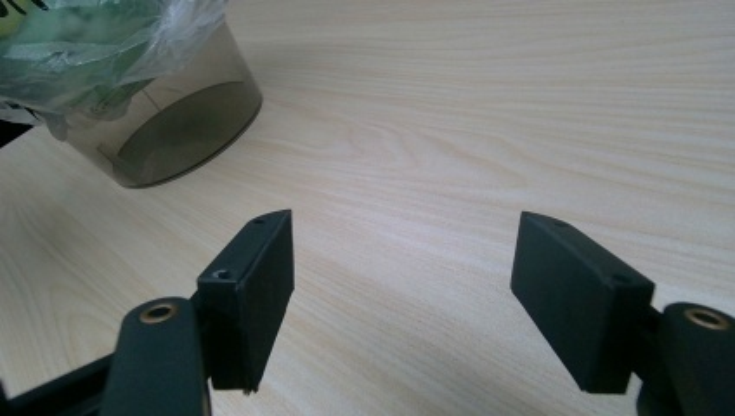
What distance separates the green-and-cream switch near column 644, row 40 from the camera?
can't see any green-and-cream switch

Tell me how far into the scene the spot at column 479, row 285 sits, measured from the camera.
~0.148 metres

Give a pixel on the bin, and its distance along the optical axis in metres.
column 174, row 111, 0.255 metres

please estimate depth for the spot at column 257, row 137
~0.282 metres

